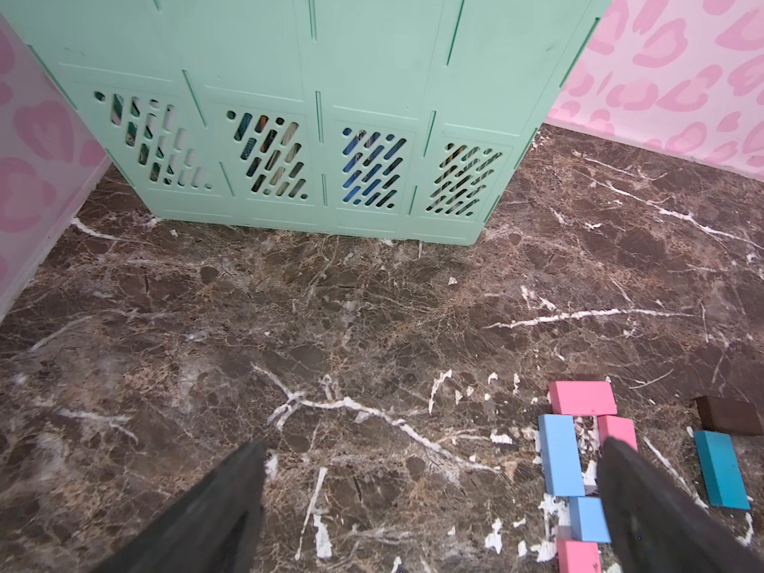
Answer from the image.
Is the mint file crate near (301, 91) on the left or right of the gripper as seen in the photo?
Left, judging by the image.

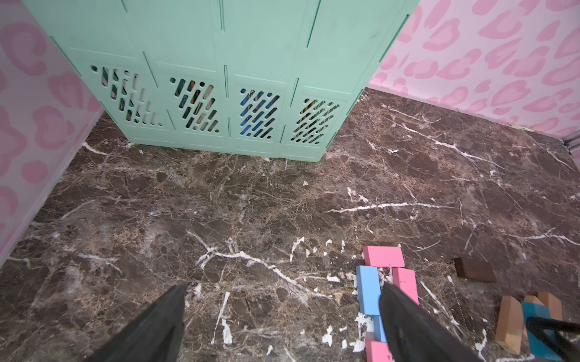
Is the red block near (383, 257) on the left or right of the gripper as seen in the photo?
Right, judging by the image.

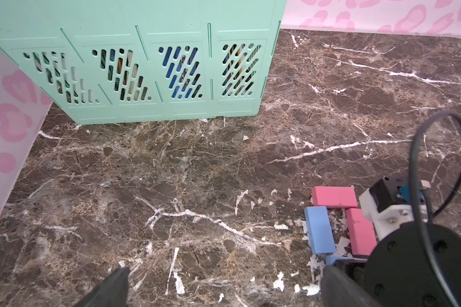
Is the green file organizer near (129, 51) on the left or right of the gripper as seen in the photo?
Left, judging by the image.

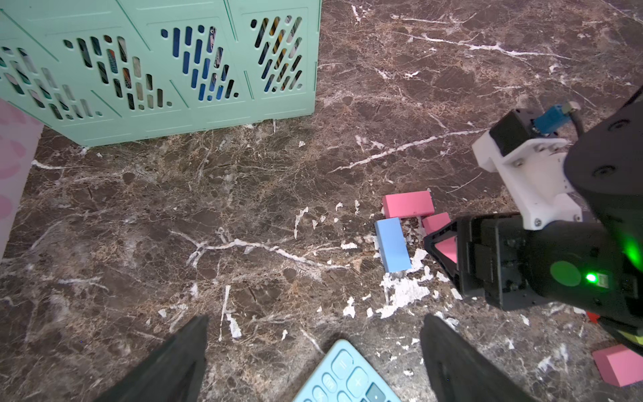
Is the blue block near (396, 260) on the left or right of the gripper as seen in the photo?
Right, judging by the image.

